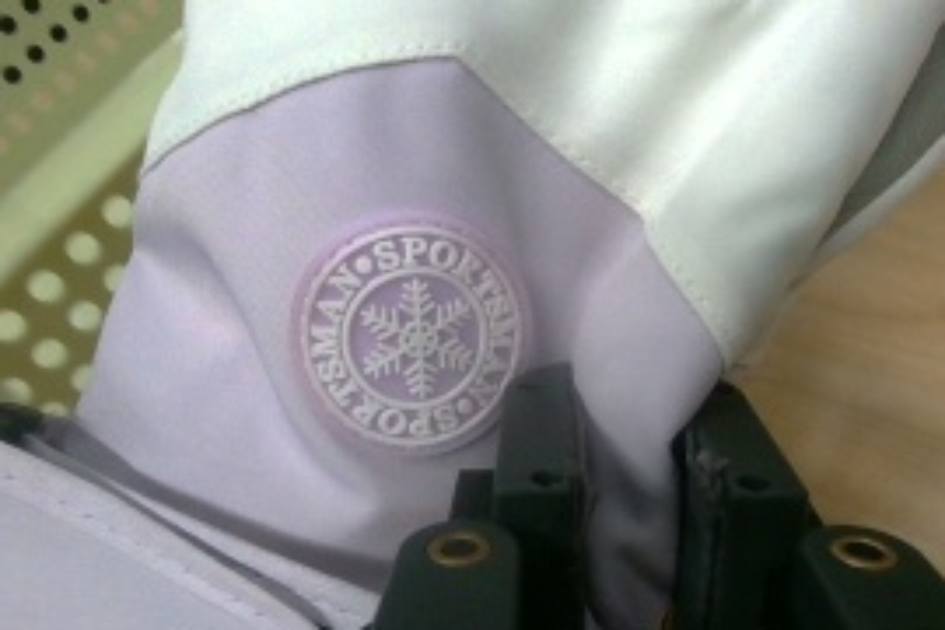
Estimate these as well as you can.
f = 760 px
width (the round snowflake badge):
2.7 centimeters
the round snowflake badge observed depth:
8.9 centimeters
